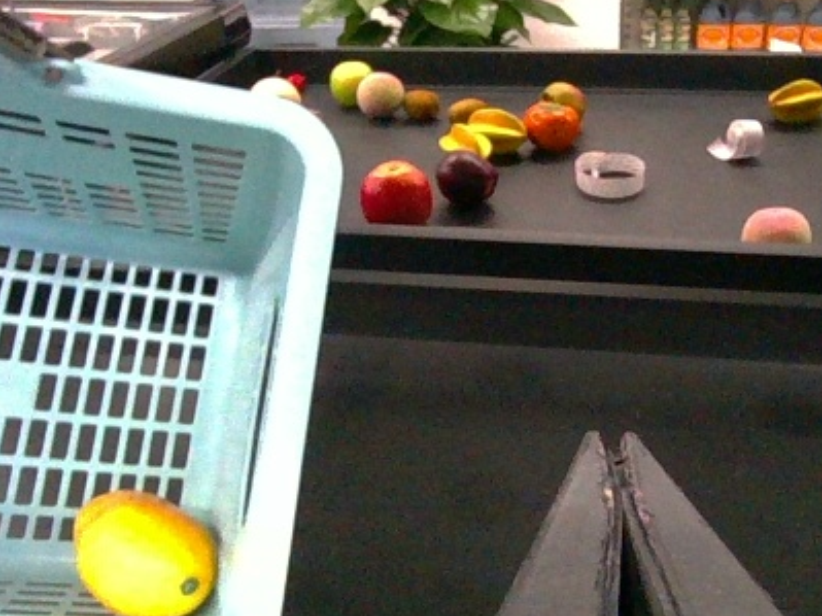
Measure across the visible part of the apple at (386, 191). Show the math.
Physical span ≈ 8.6 cm
Endpoints: (361, 191), (429, 191)
Span in pixels = 429 - 361 = 68 px
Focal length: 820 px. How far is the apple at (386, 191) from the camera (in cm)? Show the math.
Distance from the camera = focal length · physical span / span in pixels = 820 · 8.6 / 68 = 103.7 cm
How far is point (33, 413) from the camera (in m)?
0.491
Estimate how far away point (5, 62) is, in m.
0.336
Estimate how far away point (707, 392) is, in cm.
77.1
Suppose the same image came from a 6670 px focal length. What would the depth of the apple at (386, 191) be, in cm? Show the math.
Distance from the camera = focal length · physical span / span in pixels = 6670 · 8.6 / 68 = 843.6 cm
